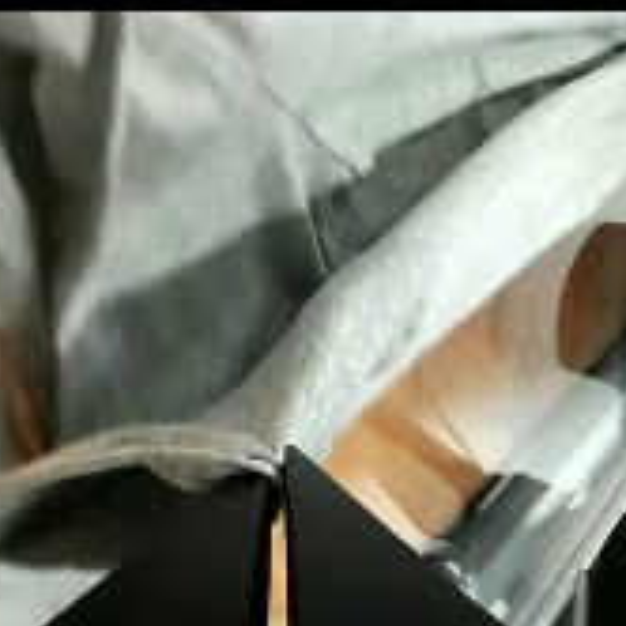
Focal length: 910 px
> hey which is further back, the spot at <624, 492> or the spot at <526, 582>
The spot at <624, 492>
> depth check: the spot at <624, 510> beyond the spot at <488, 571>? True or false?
True
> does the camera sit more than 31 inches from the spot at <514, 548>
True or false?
False
